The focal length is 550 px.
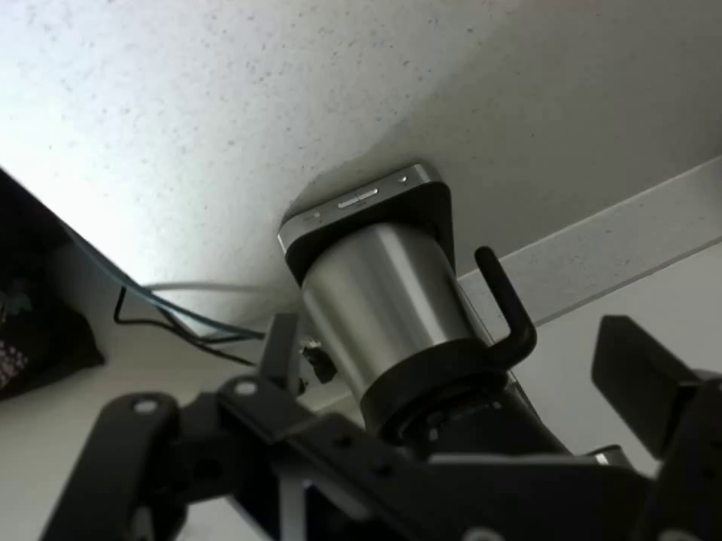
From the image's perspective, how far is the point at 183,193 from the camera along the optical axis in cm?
44.9

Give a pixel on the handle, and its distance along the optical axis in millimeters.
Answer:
(506, 295), 499 millimeters

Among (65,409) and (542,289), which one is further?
(65,409)

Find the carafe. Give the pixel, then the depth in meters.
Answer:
(387, 286), 0.489 meters

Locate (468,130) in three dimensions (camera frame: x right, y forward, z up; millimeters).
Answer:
(100, 524, 132)

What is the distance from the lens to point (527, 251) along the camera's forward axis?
74.4 centimetres

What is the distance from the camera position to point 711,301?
2.231 ft

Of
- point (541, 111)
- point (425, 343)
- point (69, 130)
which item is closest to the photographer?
point (69, 130)

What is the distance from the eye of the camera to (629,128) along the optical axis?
2.054 feet

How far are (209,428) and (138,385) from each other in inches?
28.87

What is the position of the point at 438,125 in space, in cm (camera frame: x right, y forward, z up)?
(7.0, 50.4, 13.2)

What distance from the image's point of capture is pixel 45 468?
735 mm

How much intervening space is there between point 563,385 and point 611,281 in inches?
5.89

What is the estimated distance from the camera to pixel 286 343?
13.6cm

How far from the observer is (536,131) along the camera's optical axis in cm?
56.7

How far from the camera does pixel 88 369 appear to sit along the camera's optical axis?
800mm

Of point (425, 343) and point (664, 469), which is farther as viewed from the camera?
point (425, 343)

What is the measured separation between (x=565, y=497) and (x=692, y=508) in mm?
18

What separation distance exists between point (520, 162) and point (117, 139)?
40.3 cm
